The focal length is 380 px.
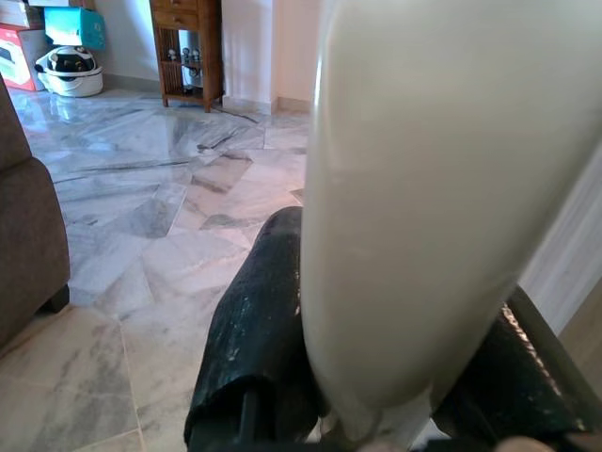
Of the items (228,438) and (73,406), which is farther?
(73,406)

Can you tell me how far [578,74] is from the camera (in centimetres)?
4.7

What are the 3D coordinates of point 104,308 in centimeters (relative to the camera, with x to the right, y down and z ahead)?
(-56.6, 25.2, 110.7)

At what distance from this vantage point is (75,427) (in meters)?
0.838

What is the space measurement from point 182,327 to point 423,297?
110.4 cm

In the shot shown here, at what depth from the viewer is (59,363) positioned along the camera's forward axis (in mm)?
954

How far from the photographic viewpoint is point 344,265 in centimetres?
6.2

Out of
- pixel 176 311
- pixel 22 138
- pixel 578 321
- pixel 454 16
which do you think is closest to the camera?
pixel 454 16

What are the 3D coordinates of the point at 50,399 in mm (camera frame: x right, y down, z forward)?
(-576, 411, 882)

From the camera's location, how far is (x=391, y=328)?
64 mm

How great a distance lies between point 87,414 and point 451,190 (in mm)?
1046

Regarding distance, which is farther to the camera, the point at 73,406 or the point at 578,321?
the point at 73,406

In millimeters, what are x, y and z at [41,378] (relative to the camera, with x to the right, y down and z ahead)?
(-622, 377, 922)

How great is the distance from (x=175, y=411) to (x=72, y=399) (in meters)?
0.241

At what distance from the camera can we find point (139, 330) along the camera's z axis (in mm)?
1051

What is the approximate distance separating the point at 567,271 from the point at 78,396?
1074 millimetres

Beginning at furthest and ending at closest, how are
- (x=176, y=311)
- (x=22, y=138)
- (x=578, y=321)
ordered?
(x=176, y=311) → (x=22, y=138) → (x=578, y=321)

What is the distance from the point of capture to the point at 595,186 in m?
0.666

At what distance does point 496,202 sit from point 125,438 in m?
0.992

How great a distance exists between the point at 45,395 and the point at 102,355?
0.139m

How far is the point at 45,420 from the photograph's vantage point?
2.778 feet

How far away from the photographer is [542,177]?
5.1 cm

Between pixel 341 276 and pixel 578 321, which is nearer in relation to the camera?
pixel 341 276
